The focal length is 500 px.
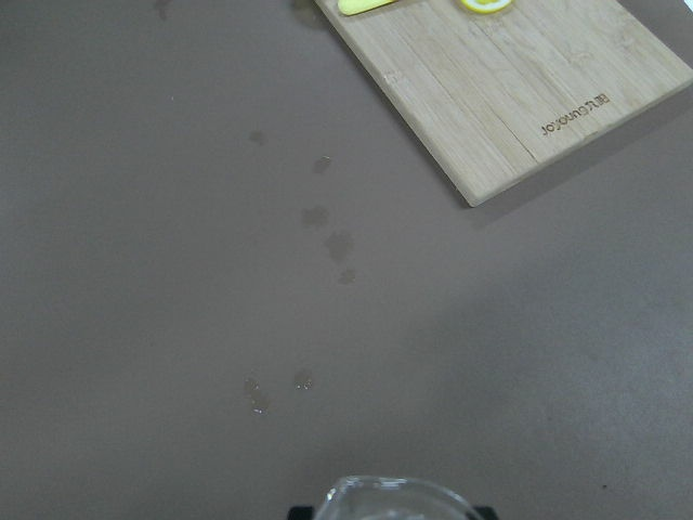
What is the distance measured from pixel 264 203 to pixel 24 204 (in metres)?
0.222

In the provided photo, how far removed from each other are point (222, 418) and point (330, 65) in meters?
0.340

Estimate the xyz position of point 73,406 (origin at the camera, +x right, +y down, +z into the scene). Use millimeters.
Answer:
(-212, 115, 386)

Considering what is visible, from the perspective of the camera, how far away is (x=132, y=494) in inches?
14.20

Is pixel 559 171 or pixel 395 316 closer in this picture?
pixel 395 316

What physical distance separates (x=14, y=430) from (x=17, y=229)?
175 millimetres

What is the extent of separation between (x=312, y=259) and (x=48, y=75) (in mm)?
346

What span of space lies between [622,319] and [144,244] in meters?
0.395

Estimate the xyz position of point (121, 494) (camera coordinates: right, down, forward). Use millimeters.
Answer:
(-163, 171, 361)

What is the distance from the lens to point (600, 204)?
16.57 inches

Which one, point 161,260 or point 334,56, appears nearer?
point 161,260

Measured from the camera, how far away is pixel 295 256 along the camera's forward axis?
42.1 centimetres

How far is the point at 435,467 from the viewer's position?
35.6 cm

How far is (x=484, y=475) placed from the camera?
0.352m

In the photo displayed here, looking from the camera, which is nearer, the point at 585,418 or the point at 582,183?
the point at 585,418

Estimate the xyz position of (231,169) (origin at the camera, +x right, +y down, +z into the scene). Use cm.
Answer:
(-10.6, -8.1, 45.6)

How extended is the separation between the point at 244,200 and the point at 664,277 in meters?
0.352

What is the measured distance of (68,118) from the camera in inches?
19.21

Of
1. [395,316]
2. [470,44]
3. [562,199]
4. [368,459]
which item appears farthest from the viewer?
[470,44]

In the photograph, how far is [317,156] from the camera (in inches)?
17.90

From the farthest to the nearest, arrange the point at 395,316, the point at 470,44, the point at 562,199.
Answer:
the point at 470,44
the point at 562,199
the point at 395,316

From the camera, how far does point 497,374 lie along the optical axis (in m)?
0.376

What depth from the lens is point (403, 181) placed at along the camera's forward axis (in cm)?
44.0
